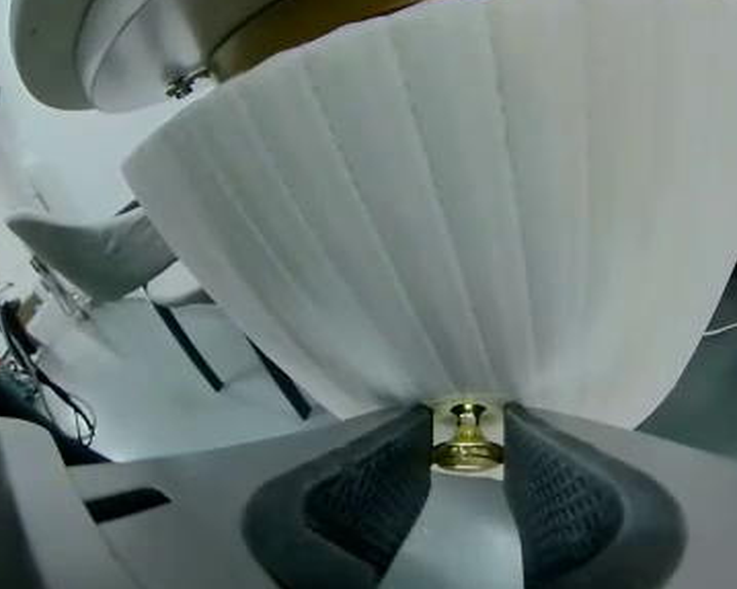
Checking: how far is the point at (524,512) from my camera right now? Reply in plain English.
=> Looking through the camera, the point at (524,512) is about 8.9 centimeters away.
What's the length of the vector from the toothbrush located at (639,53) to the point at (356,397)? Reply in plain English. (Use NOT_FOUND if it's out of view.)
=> NOT_FOUND
